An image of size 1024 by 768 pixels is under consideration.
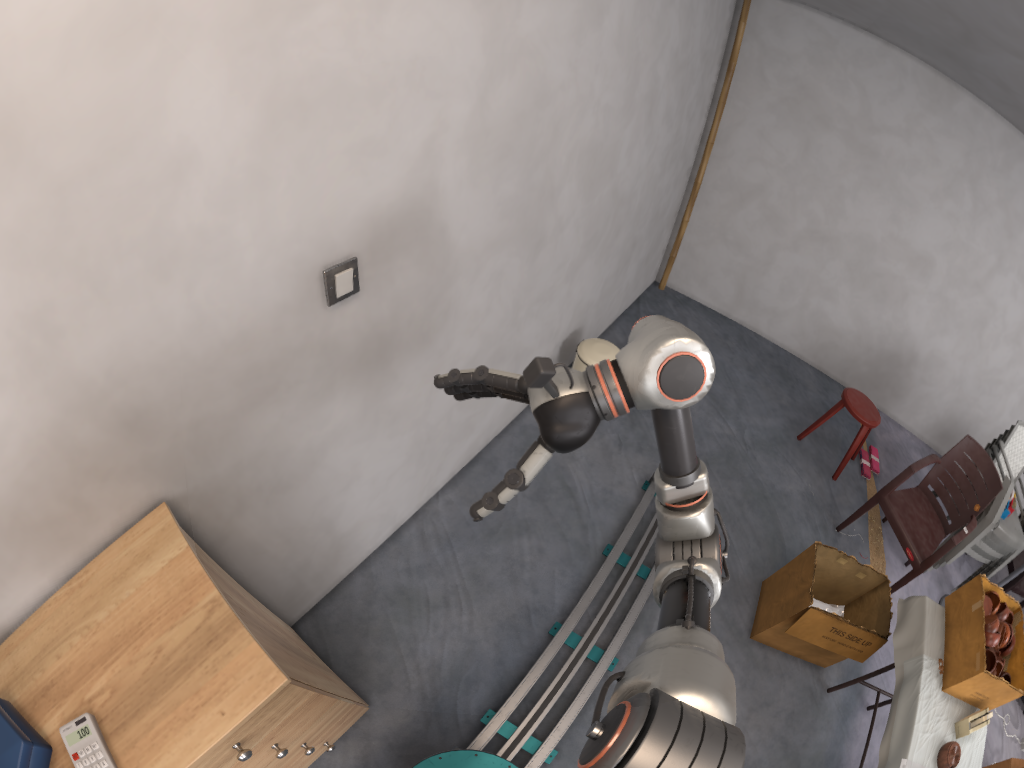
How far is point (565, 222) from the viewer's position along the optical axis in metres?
1.564

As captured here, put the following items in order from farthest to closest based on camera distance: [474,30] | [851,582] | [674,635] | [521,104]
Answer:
[851,582] → [521,104] → [474,30] → [674,635]

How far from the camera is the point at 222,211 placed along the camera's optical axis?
51.8 cm

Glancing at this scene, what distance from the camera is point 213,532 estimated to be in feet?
2.585

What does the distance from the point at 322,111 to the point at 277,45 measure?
0.504ft

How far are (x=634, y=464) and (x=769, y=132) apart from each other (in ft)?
8.842

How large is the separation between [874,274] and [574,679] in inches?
136.45

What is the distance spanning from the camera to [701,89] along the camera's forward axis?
218.0 cm

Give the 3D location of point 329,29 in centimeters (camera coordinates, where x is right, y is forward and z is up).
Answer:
(-29.7, 47.0, 57.8)

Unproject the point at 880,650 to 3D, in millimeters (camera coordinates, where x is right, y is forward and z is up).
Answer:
(1955, 1296, -1414)

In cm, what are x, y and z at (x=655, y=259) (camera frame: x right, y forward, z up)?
(120.2, 329.4, 104.3)

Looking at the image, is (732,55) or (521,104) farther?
(732,55)

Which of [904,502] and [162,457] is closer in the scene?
[162,457]

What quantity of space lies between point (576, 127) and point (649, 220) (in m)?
1.505

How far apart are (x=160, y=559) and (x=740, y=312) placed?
3979mm

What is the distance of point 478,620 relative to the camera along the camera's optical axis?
1.432 metres

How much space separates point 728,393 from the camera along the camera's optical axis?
263.3 cm

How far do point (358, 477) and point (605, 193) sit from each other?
1.549 metres

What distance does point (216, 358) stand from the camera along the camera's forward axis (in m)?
0.639

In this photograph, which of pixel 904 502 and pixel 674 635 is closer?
pixel 674 635

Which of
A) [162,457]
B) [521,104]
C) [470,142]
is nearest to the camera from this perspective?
[162,457]

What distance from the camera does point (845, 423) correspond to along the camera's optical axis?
2596mm

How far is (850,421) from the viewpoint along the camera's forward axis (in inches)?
103.33
